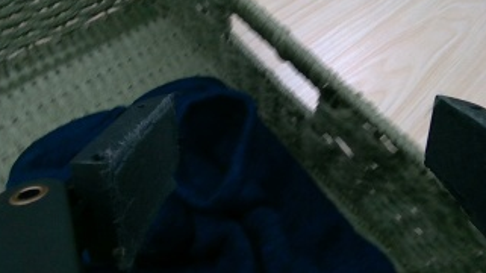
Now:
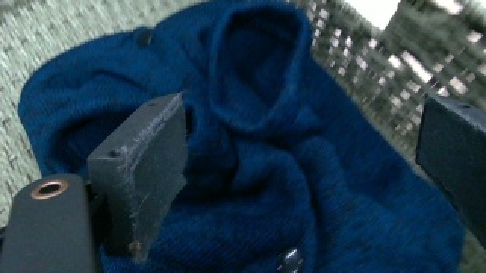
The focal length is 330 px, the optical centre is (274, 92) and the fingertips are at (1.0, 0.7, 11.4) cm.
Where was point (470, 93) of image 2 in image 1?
[378, 170]
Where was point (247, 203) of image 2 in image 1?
[204, 268]
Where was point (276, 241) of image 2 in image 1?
out of view
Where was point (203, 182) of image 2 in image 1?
[164, 252]
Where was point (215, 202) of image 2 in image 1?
[177, 268]
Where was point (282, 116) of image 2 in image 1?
[228, 192]
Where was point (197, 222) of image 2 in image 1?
out of view
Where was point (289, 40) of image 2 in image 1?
[240, 121]
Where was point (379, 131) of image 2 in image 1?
[326, 193]
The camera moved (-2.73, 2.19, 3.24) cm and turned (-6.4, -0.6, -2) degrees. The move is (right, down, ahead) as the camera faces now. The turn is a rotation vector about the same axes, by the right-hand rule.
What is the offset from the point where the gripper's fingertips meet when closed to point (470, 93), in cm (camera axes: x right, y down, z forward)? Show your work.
Same point in image 1: (378, 170)
Lens distortion: small
With the camera's turn undone = (378, 170) rotated by (6.4, 0.6, 2) degrees = (378, 136)
Disparity in x = 378 - 470 = -92 px
Pixels from centre = 378 - 274 = 104 px
Depth = (focal length * move right - pixels from centre * move ahead) / disparity = (330 * (-2.73) - 104 * 3.24) / (-92) = (-900.9 - 336.96) / (-92) = -1237.86 / (-92) = 13.5 cm
Right of the camera = (x - centre x) * depth / focal length = (470 - 274) * 13.5 / 330 = 8.0 cm
Down from the camera = (y - centre y) * depth / focal length = (93 - 92) * 13.5 / 330 = 0.0 cm
Offset = (right, down, depth) - fingertips = (8.0, 0.0, 13.5) - (1.0, 0.7, 11.4) = (7.0, -0.7, 2.1) cm
If I closed now, would that point be between the fingertips? no
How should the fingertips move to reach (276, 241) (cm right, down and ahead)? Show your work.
Same point in image 1: out of view, so can't triangulate
Estimated depth ~ 13.7 cm
Right of the camera = (x - centre x) * depth / focal length = (276 - 274) * 13.7 / 330 = 0.1 cm
Down from the camera = (y - centre y) * depth / focal length = (241 - 92) * 13.7 / 330 = 6.2 cm
Offset = (right, down, depth) - fingertips = (0.1, 6.2, 13.7) - (1.0, 0.7, 11.4) = (-0.9, 5.5, 2.3) cm
If I closed now, would that point be between the fingertips? no
